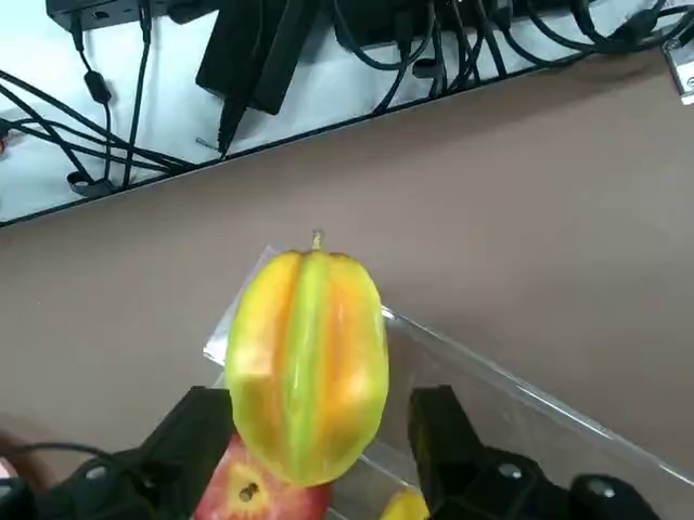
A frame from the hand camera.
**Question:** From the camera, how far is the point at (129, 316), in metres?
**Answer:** About 0.39 metres.

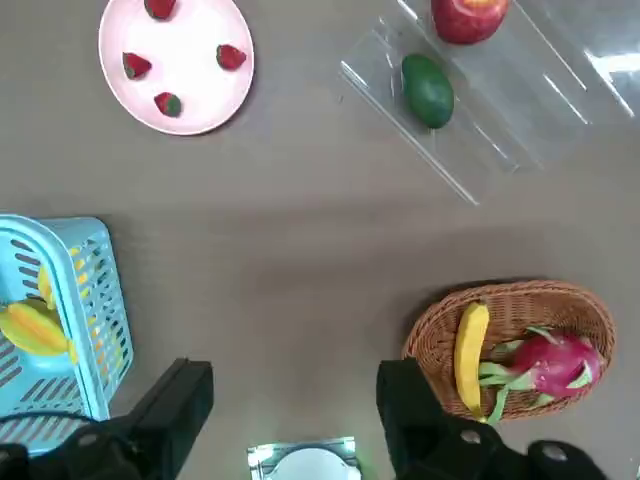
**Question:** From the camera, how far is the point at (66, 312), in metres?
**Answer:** About 0.42 metres.

